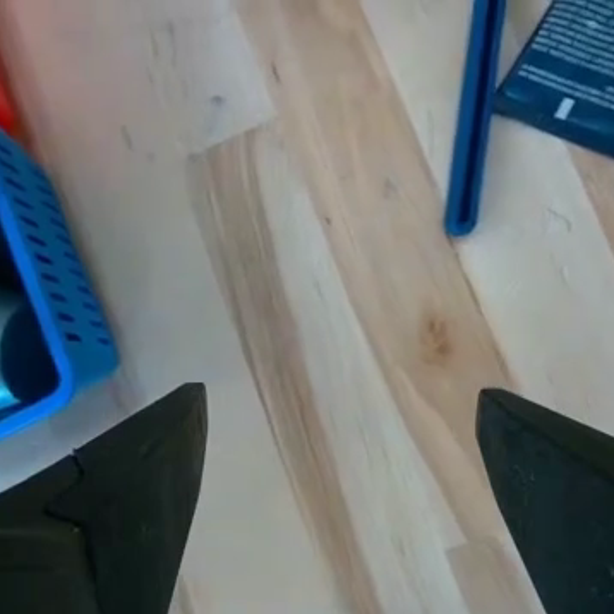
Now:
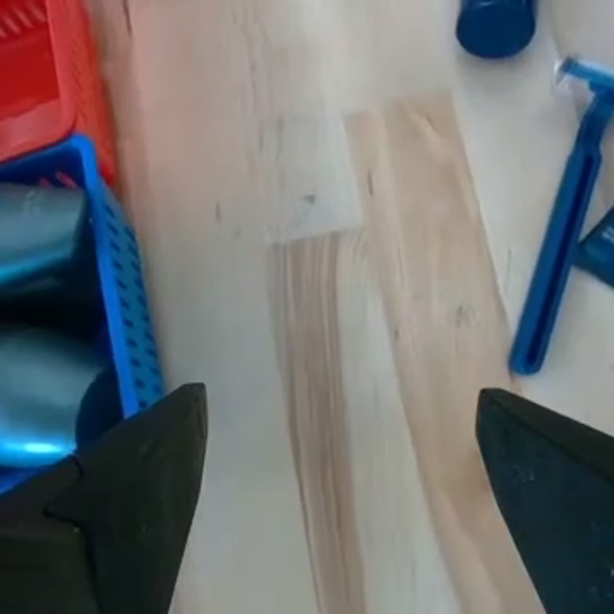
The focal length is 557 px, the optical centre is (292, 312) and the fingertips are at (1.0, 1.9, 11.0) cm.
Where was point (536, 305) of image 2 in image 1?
[462, 162]
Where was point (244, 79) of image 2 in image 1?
out of view
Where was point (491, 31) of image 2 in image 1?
out of view
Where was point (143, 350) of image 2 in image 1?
[70, 287]
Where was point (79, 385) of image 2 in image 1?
out of view
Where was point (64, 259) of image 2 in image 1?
out of view
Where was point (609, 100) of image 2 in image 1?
out of view
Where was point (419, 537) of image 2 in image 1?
[383, 418]
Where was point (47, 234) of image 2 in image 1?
out of view
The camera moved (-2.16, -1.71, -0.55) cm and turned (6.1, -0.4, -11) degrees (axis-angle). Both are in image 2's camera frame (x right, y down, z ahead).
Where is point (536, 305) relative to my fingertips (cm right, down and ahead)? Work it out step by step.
Match in image 1: (462, 162)
Lens distortion: small
Corrected for the turn = (462, 162) rotated by (-6.1, 0.4, 11) degrees = (482, 258)
Parallax in x = 482 - 536 = -54 px
Pixels from centre = 482 - 292 = 190 px
Depth = (focal length * move right - pixels from centre * move ahead) / parallax = (557 * (-2.16) - 190 * (-0.55)) / (-54) = (-1203.12 - (-104.5)) / (-54) = -1098.62 / (-54) = 20.3 cm
Right of the camera = (x - centre x) * depth / focal length = (536 - 292) * 20.3 / 557 = 8.9 cm
Down from the camera = (y - centre y) * depth / focal length = (305 - 312) * 20.3 / 557 = -0.3 cm
From the fingertips = (right, down, depth) - fingertips = (8.9, -0.3, 20.3) - (1.0, 1.9, 11.0) = (7.9, -2.2, 9.3) cm
Is that point where the fingertips would close? no
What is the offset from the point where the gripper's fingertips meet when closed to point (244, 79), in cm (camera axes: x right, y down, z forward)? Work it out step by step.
Match in image 1: out of view, so can't triangulate
Depth by eye: about 25.2 cm
Right of the camera = (x - centre x) * depth / focal length = (244 - 292) * 25.2 / 557 = -2.2 cm
Down from the camera = (y - centre y) * depth / focal length = (79 - 312) * 25.2 / 557 = -10.5 cm
From the fingertips = (right, down, depth) - fingertips = (-2.2, -10.5, 25.2) - (1.0, 1.9, 11.0) = (-3.2, -12.4, 14.2) cm
Is that point where the fingertips would close? no
